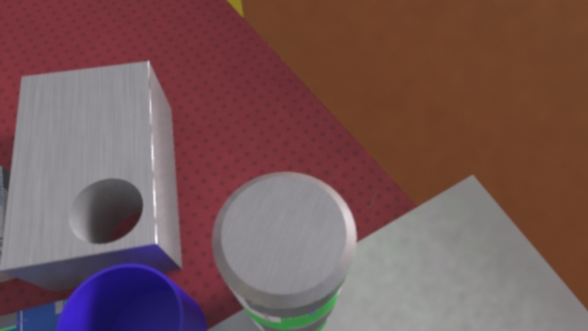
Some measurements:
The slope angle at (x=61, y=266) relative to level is 90 deg.
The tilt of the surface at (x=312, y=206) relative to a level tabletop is 0 deg.
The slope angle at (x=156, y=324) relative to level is 0 deg.
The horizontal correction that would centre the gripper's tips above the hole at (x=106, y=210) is 13.6 centimeters.
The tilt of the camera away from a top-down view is 29 deg.
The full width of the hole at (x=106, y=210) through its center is 4.1 centimeters.
